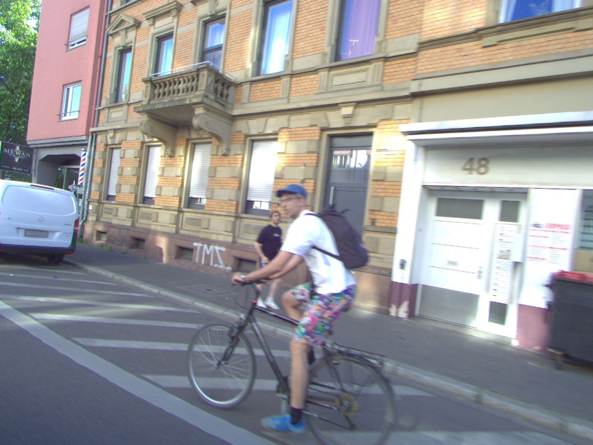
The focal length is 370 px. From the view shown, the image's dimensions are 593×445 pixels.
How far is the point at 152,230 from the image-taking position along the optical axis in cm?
1194

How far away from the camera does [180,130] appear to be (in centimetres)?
1157

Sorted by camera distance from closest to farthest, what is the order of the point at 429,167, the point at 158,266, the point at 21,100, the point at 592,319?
the point at 592,319, the point at 429,167, the point at 158,266, the point at 21,100

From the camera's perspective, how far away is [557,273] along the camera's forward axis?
5735mm

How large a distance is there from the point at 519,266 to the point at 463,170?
193cm

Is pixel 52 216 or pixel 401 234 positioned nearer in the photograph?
pixel 401 234

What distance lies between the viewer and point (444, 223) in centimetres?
744

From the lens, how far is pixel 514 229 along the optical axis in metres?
6.71

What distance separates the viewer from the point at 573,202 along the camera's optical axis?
5.84m

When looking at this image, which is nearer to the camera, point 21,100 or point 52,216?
point 52,216

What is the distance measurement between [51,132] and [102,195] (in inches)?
193

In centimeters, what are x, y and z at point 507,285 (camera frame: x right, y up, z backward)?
(384, -111, -668)

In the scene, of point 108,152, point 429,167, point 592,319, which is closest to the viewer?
point 592,319

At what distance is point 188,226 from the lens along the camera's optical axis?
1130 cm

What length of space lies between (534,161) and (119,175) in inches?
499

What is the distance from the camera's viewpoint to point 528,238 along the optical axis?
6.13 m

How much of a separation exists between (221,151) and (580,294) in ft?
27.7

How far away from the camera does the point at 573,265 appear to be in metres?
5.78

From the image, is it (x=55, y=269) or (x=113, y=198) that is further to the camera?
(x=113, y=198)

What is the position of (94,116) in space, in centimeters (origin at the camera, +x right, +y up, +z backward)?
(-812, 408, -1472)

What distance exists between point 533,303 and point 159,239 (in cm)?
1001

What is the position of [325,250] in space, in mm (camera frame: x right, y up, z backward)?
(205, -189, -2554)

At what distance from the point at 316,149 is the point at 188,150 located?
15.8 feet
